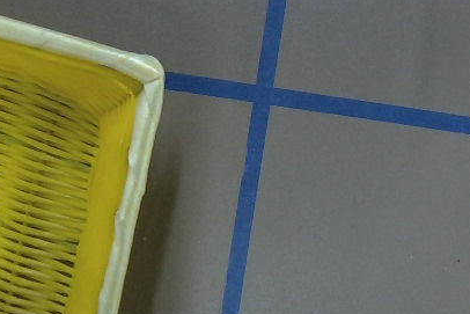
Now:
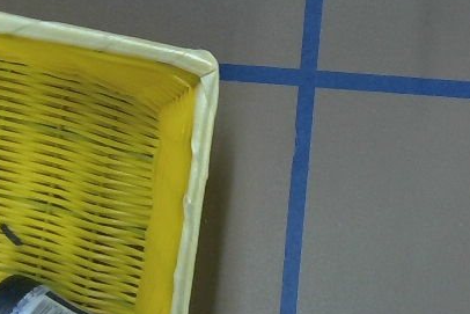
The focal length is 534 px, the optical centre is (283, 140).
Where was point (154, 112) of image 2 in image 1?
[95, 119]
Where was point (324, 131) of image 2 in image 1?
[277, 151]
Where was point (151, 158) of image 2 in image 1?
[88, 167]
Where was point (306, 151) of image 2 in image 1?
[256, 170]
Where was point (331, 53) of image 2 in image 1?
[289, 71]
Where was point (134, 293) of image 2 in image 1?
[60, 312]
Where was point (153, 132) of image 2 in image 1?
[93, 140]
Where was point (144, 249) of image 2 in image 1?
[73, 265]
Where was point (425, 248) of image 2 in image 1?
[373, 280]
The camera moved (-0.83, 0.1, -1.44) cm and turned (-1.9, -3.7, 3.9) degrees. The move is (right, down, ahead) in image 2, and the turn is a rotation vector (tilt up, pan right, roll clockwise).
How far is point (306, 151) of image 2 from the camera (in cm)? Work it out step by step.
In image 1: (256, 170)
Lens distortion: small
With the camera's turn undone = (256, 170) rotated by (1.9, 3.7, -3.9) degrees = (292, 153)
Disparity in x = 292 − 306 = -14 px
Pixels from centre = 292 − 283 = 9 px
Depth = (focal length × move right − pixels from centre × move ahead) ÷ disparity = (534 × (-0.83) − 9 × (-1.44)) ÷ (-14) = (-443.22 − (-12.96)) ÷ (-14) = -430.26 ÷ (-14) = 30.7 cm
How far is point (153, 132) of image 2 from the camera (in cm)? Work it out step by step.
In image 1: (93, 140)
Lens distortion: small
With the camera's turn undone = (93, 140) rotated by (1.9, 3.7, -3.9) degrees = (131, 134)
Disparity in x = 131 − 153 = -22 px
Pixels from centre = 131 − 283 = -152 px
Depth = (focal length × move right − pixels from centre × move ahead) ÷ disparity = (534 × (-0.83) − (-152) × (-1.44)) ÷ (-22) = (-443.22 − 218.88) ÷ (-22) = -662.1 ÷ (-22) = 30.1 cm
